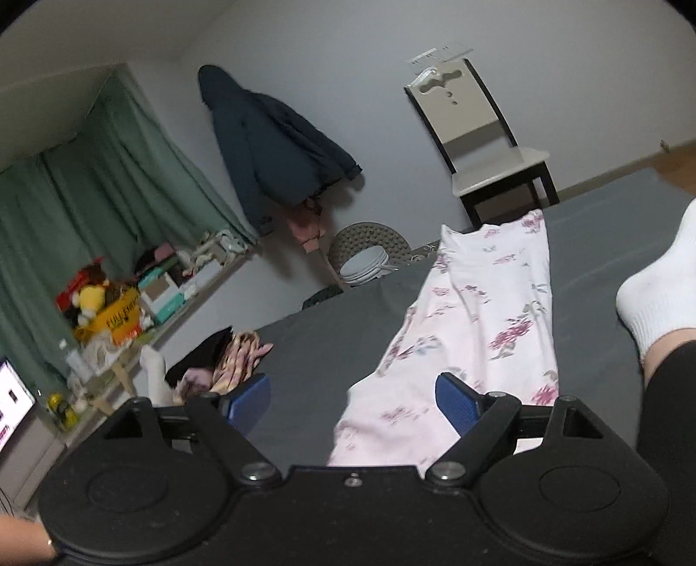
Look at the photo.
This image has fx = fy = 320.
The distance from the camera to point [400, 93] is 135.9 centimetres.
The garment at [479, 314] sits 39.5 centimetres from the camera.
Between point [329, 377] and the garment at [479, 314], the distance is 24.5 centimetres.
